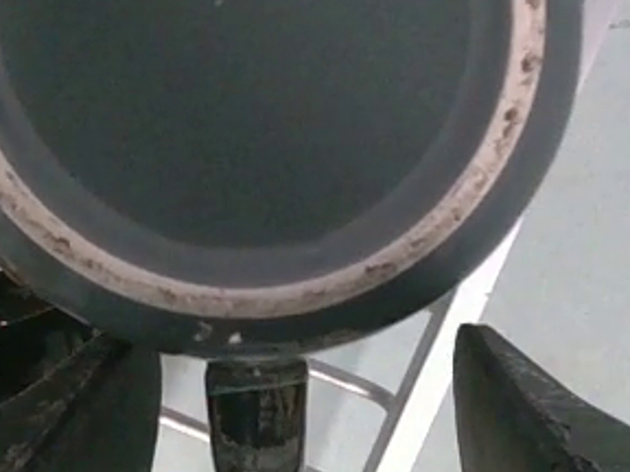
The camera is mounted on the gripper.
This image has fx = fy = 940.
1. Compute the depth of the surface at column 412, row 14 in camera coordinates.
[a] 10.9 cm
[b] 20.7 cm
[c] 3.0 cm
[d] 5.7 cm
a
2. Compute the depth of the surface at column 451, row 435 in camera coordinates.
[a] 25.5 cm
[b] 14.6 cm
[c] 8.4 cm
a
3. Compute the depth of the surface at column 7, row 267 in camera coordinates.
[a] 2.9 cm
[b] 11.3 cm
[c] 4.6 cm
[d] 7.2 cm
b
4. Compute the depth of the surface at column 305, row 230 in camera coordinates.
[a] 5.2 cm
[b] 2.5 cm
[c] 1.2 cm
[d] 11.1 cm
d
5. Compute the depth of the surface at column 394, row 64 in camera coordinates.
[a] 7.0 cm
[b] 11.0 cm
b
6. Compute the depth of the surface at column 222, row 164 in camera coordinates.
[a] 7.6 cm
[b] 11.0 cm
b
